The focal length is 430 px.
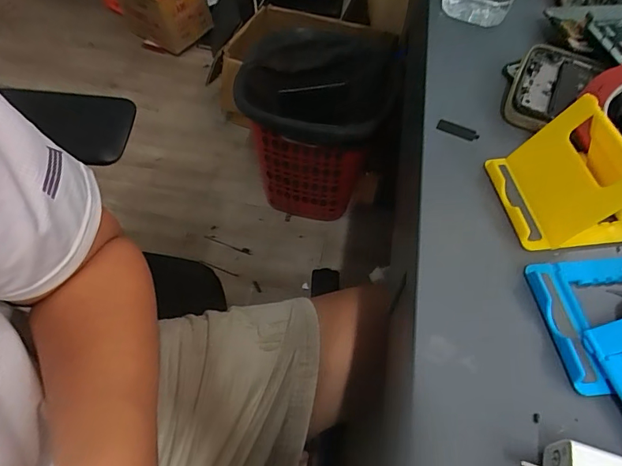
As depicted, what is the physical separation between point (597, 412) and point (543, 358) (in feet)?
0.10

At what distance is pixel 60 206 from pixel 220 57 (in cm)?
101.2

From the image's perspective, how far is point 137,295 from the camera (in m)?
0.31

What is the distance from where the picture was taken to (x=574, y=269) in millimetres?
241

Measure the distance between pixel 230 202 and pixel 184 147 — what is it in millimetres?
268

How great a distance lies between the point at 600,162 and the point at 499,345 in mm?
141

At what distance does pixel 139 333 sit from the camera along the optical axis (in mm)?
284

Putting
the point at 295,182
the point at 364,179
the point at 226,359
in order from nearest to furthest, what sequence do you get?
the point at 226,359, the point at 295,182, the point at 364,179

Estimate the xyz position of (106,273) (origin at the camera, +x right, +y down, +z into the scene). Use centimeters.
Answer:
(-15.0, 3.0, 31.6)

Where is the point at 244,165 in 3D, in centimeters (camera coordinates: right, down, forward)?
(-18.6, -19.0, 120.0)

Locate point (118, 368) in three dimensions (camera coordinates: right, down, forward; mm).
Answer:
(-112, 79, 251)

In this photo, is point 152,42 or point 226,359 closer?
point 226,359

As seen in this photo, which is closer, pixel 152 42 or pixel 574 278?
pixel 574 278

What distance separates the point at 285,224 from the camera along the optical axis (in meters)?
1.12

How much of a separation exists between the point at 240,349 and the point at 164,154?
3.140 ft

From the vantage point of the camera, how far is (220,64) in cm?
120.0

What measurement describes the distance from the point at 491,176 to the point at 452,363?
123 mm

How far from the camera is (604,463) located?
170mm

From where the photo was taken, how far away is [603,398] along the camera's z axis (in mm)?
206

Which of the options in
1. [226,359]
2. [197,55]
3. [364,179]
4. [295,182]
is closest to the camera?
[226,359]

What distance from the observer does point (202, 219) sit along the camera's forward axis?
3.736ft

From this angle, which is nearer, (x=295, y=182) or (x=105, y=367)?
(x=105, y=367)

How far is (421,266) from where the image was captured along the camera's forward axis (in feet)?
0.80
